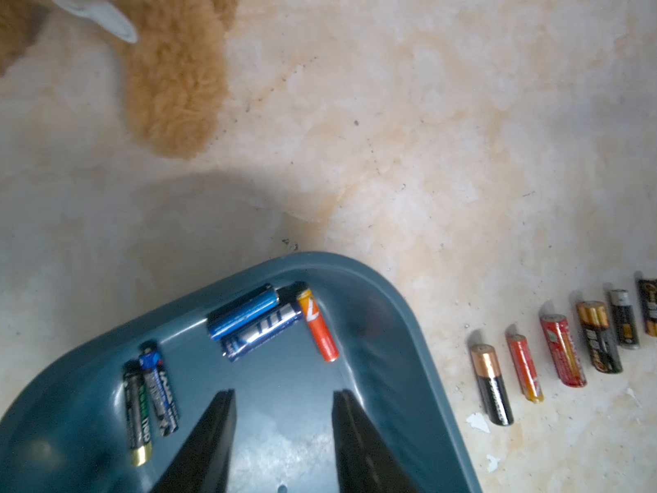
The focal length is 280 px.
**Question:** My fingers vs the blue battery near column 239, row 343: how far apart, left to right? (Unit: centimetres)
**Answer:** 2.8 centimetres to the left

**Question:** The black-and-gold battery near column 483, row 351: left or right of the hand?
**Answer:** right

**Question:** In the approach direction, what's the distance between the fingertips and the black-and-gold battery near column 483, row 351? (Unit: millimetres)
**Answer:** 72 millimetres

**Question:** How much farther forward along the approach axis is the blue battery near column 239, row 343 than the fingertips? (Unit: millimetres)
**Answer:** 49 millimetres

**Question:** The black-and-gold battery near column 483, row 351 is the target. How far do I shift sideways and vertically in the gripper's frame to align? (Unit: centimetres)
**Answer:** 12.8 centimetres to the right, 5.4 centimetres down

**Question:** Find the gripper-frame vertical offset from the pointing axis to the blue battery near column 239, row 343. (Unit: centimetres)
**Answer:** 2.3 centimetres down

